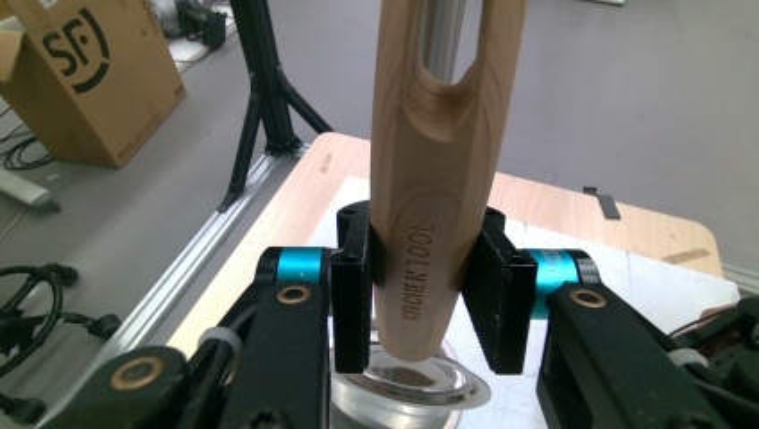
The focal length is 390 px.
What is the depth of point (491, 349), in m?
0.085
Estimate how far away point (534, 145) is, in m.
1.555
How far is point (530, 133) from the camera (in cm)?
160.3
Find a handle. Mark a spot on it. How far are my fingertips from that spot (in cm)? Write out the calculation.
Where the fingertips would meet: at (415, 236), depth ≈ 11.2 cm
Handle: at (439, 120), depth ≈ 7.4 cm
Forward = object depth - fingertip depth = 7.4 - 11.2 = -3.8 cm
Right of the fingertips ≈ 0.1 cm
Down from the fingertips ≈ -2.4 cm
Distance = √(forward² + right² + down²) = √((-3.8)² + 0.1² + (-2.4)²) = 4.5 cm
